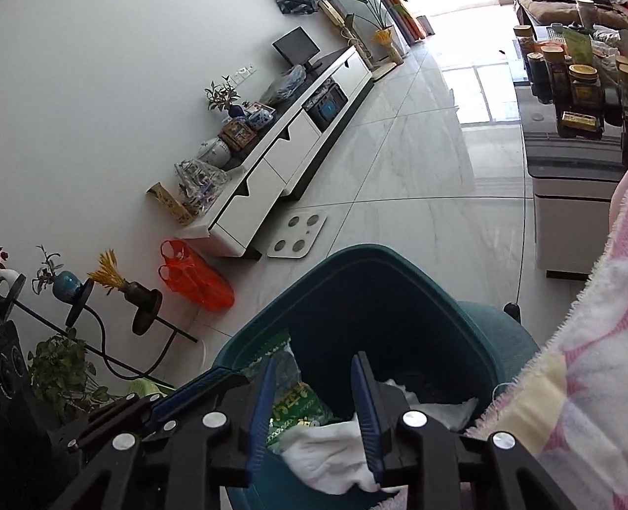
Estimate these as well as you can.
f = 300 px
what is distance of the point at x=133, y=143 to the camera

1.3 m

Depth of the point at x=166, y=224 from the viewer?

1.5 m

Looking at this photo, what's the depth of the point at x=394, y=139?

1.5 m

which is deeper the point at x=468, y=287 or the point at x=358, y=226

The point at x=358, y=226

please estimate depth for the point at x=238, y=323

1.3 m

